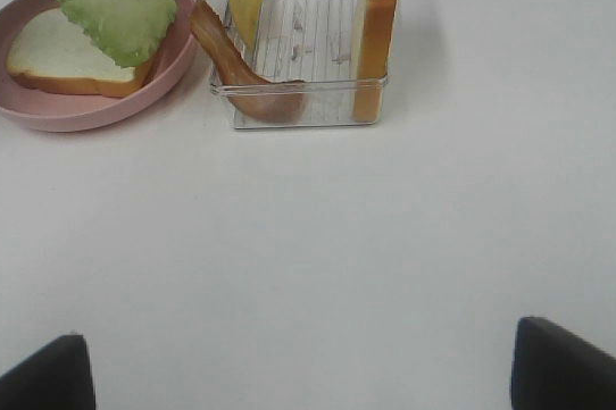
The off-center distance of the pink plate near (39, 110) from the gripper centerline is 21 cm to the left.
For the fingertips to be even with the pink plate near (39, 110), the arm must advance 39 cm.
